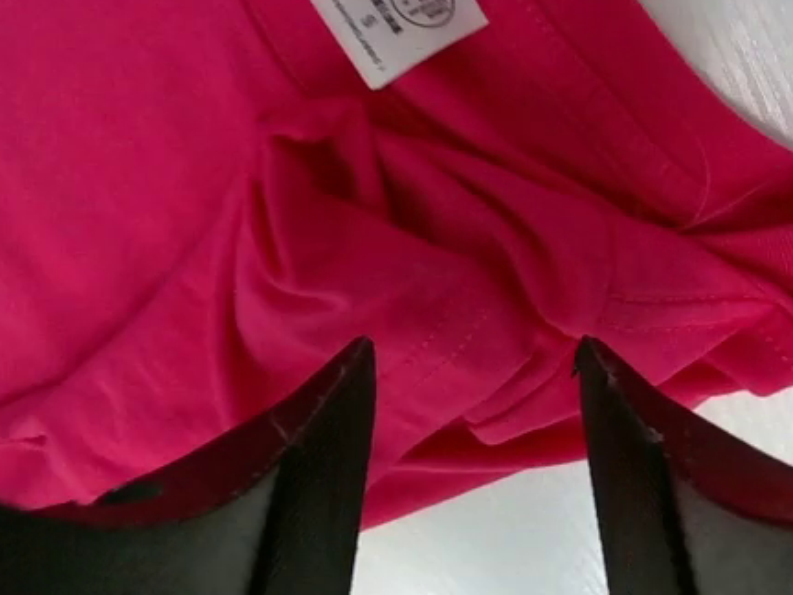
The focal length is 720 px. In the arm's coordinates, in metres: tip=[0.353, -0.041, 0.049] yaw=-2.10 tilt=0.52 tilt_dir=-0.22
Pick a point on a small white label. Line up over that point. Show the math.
Small white label: at (395, 4)
Going straight down, the gripper lands at: (493, 301)
Gap right in the image ≈ -0.022 m
Gap up in the image ≈ 0.069 m
Image right, in the arm's axes = (cos(yaw), sin(yaw)) = (cos(-2.10), sin(-2.10)) = (-0.505, -0.863)
Image up, in the arm's axes = (-sin(yaw), cos(yaw)) = (0.863, -0.505)
Move = gap right · image right + gap up · image up = -0.022 · (-0.505, -0.863) + 0.069 · (0.863, -0.505) = (0.071, -0.016) m
Goal = tip + move = (0.353, -0.041) + (0.071, -0.016) = (0.424, -0.057) m
Length of the move = √(0.071² + (-0.016)²) = 0.073 m
Lined up to begin with (within 0.02 m)? 0.073 ≥ 0.02, so no
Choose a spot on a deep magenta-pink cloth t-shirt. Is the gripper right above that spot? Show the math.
Deep magenta-pink cloth t-shirt: at (162, 199)
Going straight down, the gripper lands at: (493, 301)
Gap right in the image ≈ -0.092 m
Gap up in the image ≈ 0.018 m
Image right, in the arm's axes = (cos(yaw), sin(yaw)) = (cos(-2.10), sin(-2.10)) = (-0.505, -0.863)
Image up, in the arm's axes = (-sin(yaw), cos(yaw)) = (0.863, -0.505)
Move = gap right · image right + gap up · image up = -0.092 · (-0.505, -0.863) + 0.018 · (0.863, -0.505) = (0.062, 0.070) m
Goal = tip + move = (0.353, -0.041) + (0.062, 0.070) = (0.415, 0.029) m
Length of the move = √(0.062² + 0.070²) = 0.094 m
Lined up (within 0.02 m)? 0.094 ≥ 0.02, so no
